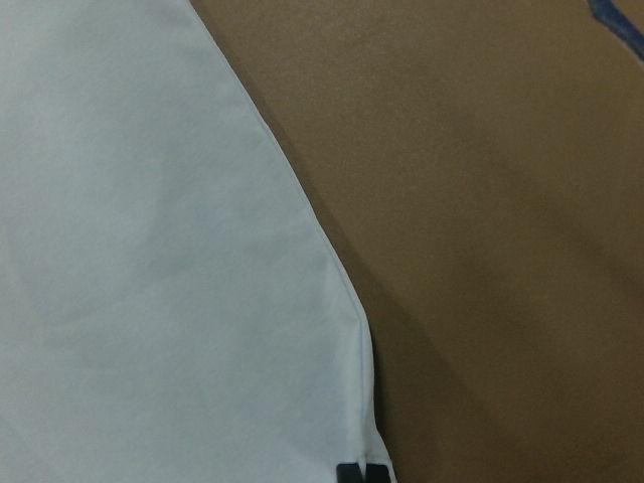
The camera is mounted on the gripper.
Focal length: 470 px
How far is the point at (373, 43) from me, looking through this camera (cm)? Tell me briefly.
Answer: From where the picture was taken, the point at (373, 43) is about 21.8 cm away.
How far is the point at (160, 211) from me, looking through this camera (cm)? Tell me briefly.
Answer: From where the picture was taken, the point at (160, 211) is about 22.2 cm away.
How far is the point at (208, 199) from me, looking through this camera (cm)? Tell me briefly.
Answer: From where the picture was taken, the point at (208, 199) is about 21.8 cm away.
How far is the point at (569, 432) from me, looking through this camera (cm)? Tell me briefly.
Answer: From where the picture was taken, the point at (569, 432) is about 17.2 cm away.
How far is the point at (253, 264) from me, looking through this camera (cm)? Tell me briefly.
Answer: From where the picture was taken, the point at (253, 264) is about 20.8 cm away.
